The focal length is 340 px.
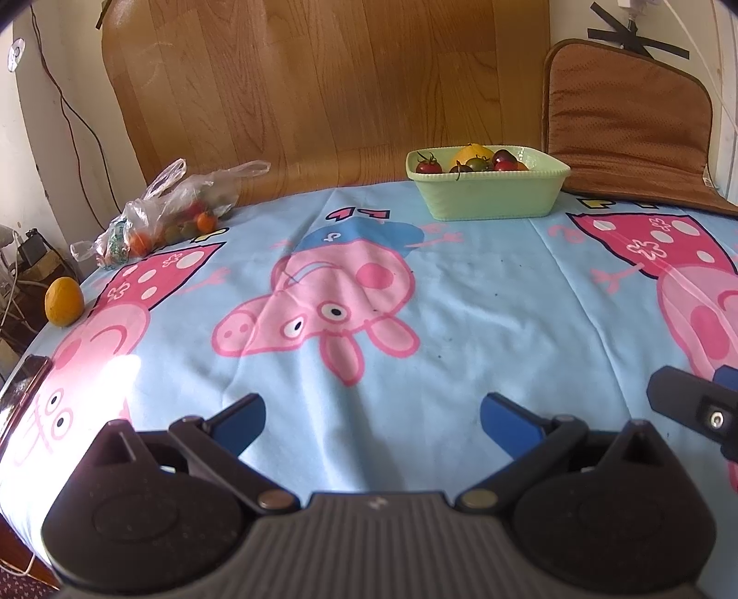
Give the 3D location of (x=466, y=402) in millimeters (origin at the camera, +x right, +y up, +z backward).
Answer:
(45, -44, -168)

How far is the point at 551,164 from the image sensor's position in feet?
1.069

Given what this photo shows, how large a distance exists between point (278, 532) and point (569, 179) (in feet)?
1.670

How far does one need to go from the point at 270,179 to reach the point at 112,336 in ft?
1.202

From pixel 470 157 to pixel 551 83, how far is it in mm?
227

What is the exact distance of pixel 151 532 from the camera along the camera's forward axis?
43mm

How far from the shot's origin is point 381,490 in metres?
0.139

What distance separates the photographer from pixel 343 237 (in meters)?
0.334

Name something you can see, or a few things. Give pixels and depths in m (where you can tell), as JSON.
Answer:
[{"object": "yellow fruit", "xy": [472, 151], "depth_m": 0.355}, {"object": "blue cartoon-pig cloth", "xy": [461, 300], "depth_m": 0.229}, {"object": "brown cushion", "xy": [632, 134], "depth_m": 0.389}, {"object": "clear plastic bag", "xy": [171, 217]}, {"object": "orange-yellow fruit", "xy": [63, 302]}, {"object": "phone", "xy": [21, 387]}]

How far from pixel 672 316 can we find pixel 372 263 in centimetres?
24.3

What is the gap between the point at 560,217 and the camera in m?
0.309

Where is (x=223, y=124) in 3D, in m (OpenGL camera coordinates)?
(-0.264, 0.328, -0.478)

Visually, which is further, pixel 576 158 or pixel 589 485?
pixel 576 158

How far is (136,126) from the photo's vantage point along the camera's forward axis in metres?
0.467

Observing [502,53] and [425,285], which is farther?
[502,53]

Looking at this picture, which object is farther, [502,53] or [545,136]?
[545,136]

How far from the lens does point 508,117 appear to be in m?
0.436

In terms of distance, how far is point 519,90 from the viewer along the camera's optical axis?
404 millimetres
